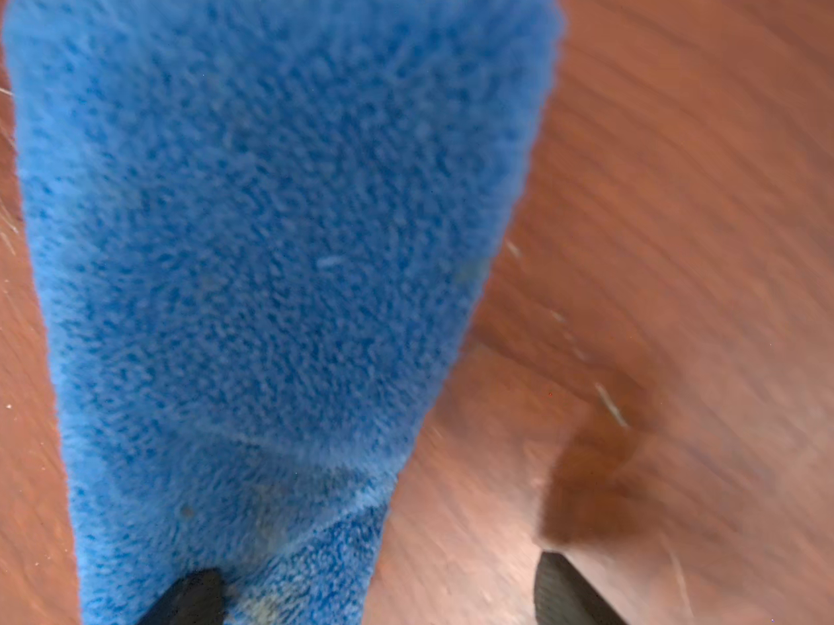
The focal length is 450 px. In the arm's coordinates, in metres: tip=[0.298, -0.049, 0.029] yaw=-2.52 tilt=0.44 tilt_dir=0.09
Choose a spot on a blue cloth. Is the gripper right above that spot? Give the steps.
Blue cloth: at (225, 454)
Going straight down, the gripper lands at: (412, 534)
Offset right in the image: about -0.038 m
Offset up in the image: about 0.022 m
Image right, in the arm's axes = (cos(yaw), sin(yaw)) = (cos(-2.52), sin(-2.52)) = (-0.813, -0.582)
Image up, in the arm's axes = (-sin(yaw), cos(yaw)) = (0.582, -0.813)
Move = offset right * image right + offset up * image up = -0.038 * (-0.813, -0.582) + 0.022 * (0.582, -0.813) = (0.044, 0.004) m
Target = tip + move = (0.298, -0.049) + (0.044, 0.004) = (0.342, -0.045) m
Distance to move = sqrt(0.044^2 + 0.004^2) = 0.044 m
Lined up (within 0.02 m)? 0.044 >= 0.02, so no
